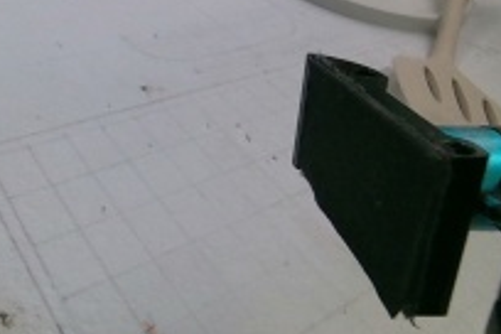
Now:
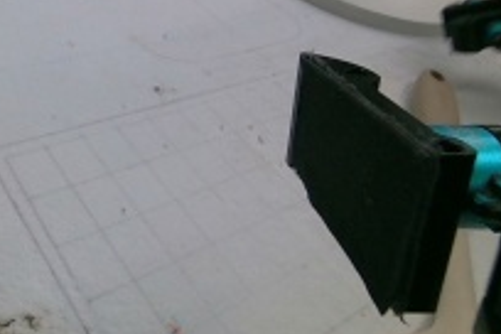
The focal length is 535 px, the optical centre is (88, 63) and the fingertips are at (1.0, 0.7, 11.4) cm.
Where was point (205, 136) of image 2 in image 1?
[190, 134]
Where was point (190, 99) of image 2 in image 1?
[177, 97]
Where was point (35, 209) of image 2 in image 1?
[14, 208]
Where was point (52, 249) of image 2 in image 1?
[30, 247]
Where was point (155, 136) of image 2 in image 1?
[140, 134]
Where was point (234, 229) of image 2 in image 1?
[216, 227]
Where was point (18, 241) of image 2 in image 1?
out of view
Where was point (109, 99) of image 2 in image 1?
[95, 99]
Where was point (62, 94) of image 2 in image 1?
[48, 94]
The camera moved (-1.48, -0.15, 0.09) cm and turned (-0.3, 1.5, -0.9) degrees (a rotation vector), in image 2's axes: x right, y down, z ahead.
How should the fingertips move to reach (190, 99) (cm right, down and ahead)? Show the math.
Same point in image 1: (177, 97)
Lens distortion: small
Without the rotation = (177, 97) rotated by (0.3, -1.5, 0.9) degrees = (162, 95)
Shift in x = 162 - 190 = -28 px
Pixels from centre = 162 - 88 = 74 px
Depth = (focal length * move right - pixels from centre * move ahead) / shift = (535 * (-1.48) - 74 * 0.09) / (-28) = (-791.8 - 6.66) / (-28) = -798.46 / (-28) = 28.5 cm
Right of the camera = (x - centre x) * depth / focal length = (190 - 88) * 28.5 / 535 = 5.4 cm
Down from the camera = (y - centre y) * depth / focal length = (99 - 63) * 28.5 / 535 = 1.9 cm
From the fingertips = (right, down, depth) - fingertips = (5.4, 1.9, 28.5) - (1.0, 0.7, 11.4) = (4.4, 1.2, 17.1) cm
Would the fingertips close on that exact spot? no
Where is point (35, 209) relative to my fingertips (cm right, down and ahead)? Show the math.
Same point in image 1: (14, 208)
Lens distortion: small
Without the rotation = (14, 208) rotated by (0.3, -1.5, 0.9) degrees = (-2, 204)
Shift in x = -2 - 35 = -37 px
Pixels from centre = -2 - 88 = -90 px
Depth = (focal length * move right - pixels from centre * move ahead) / shift = (535 * (-1.48) - (-90) * 0.09) / (-37) = (-791.8 - (-8.1)) / (-37) = -783.7 / (-37) = 21.2 cm
Right of the camera = (x - centre x) * depth / focal length = (35 - 88) * 21.2 / 535 = -2.1 cm
Down from the camera = (y - centre y) * depth / focal length = (209 - 63) * 21.2 / 535 = 5.8 cm
From the fingertips = (right, down, depth) - fingertips = (-2.1, 5.8, 21.2) - (1.0, 0.7, 11.4) = (-3.1, 5.1, 9.8) cm
Would the fingertips close on that exact spot? no
